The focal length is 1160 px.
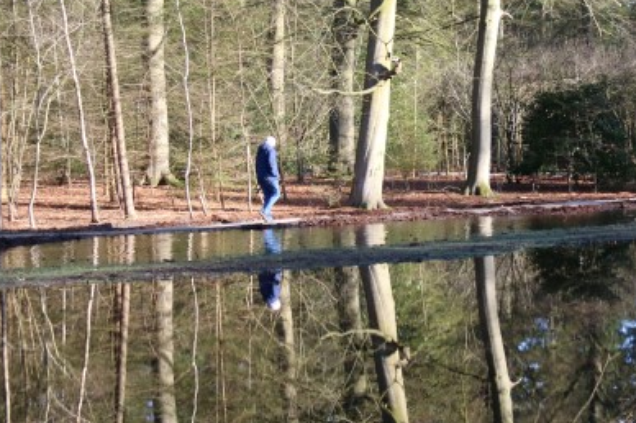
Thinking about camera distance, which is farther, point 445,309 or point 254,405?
point 445,309

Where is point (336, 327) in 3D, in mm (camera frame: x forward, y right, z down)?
(8720, 143, 868)

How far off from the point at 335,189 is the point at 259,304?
16772 millimetres

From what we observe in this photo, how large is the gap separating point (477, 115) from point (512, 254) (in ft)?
41.6

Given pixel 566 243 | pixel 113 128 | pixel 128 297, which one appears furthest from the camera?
pixel 113 128

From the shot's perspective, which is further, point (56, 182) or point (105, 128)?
point (56, 182)

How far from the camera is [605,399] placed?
590cm

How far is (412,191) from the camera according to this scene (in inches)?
1112

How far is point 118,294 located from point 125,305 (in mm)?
777

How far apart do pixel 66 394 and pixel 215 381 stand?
0.86 m

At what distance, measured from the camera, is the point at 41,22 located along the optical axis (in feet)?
78.2

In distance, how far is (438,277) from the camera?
11334 millimetres

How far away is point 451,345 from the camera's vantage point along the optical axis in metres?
7.77

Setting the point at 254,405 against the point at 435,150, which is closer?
the point at 254,405

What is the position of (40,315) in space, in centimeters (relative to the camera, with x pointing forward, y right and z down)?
(987, -233, 87)

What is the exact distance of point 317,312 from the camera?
9.53 m

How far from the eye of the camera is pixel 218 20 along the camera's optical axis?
26.3 m

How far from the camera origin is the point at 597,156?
27.4 metres

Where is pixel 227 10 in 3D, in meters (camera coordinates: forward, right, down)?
(25.69, -2.01, -4.45)

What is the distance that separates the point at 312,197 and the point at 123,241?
29.7 ft

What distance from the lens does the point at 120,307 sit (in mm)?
10255

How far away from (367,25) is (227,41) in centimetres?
494

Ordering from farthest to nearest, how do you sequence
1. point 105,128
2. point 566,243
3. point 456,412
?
point 105,128, point 566,243, point 456,412
